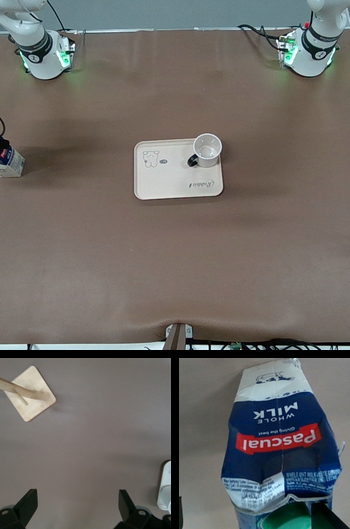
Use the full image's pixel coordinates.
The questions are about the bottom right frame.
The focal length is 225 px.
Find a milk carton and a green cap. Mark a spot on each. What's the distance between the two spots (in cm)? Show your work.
Milk carton: at (279, 464), depth ≈ 11.6 cm
Green cap: at (284, 526), depth ≈ 12.3 cm
Difference across the image ≈ 3.6 cm
Depth difference = 12.3 - 11.6 = 0.7 cm
Distance = √(difference across the image² + depth difference²) = √(3.6² + 0.7²) = 3.7 cm
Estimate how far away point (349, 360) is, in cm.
28.7
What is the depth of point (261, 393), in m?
0.194
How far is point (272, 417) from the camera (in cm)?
15.5
